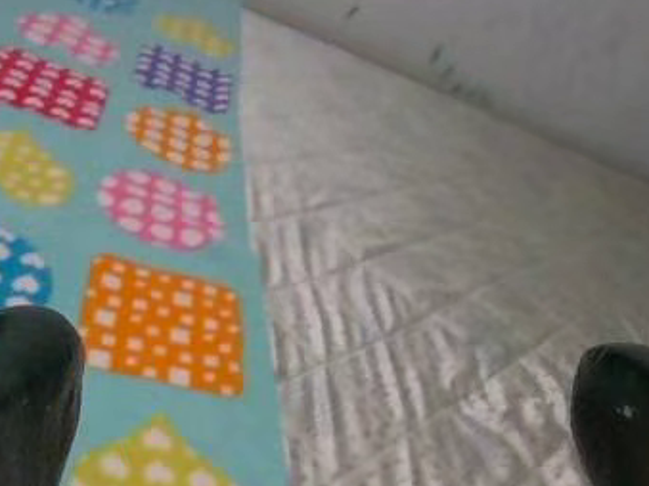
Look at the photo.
[request] I need to know which is nearer the camera, the surface at (184, 429) or the surface at (203, 81).
[reply] surface at (184, 429)
[request] I need to know which is nearer the camera, the surface at (393, 125) or the surface at (251, 375).
[reply] surface at (251, 375)
[request] I need to know which is nearer the camera, the surface at (136, 387) or the surface at (230, 322).
[reply] surface at (136, 387)
